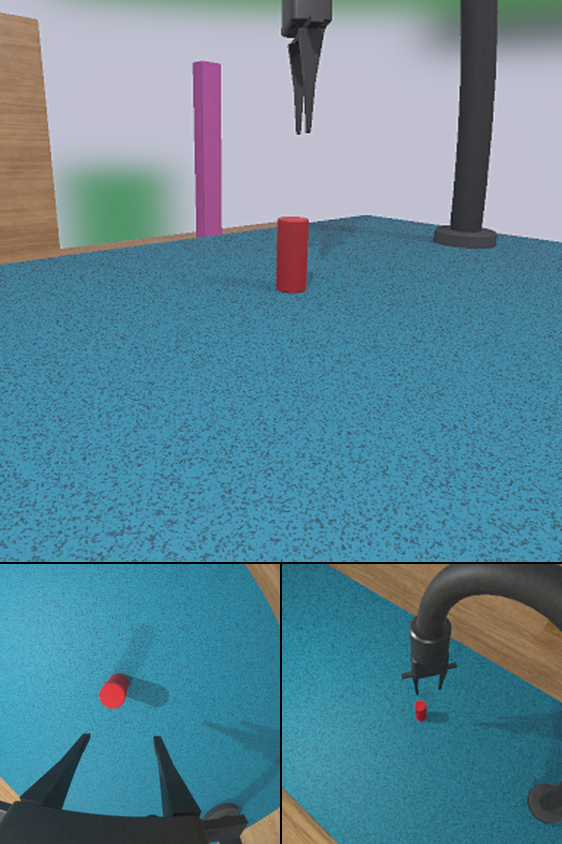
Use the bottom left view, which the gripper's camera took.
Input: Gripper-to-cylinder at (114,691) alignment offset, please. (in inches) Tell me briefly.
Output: 0.5 in to the left and 0.7 in up.
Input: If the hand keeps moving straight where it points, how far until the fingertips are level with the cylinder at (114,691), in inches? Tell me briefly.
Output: The cylinder at (114,691): 3.1 in.
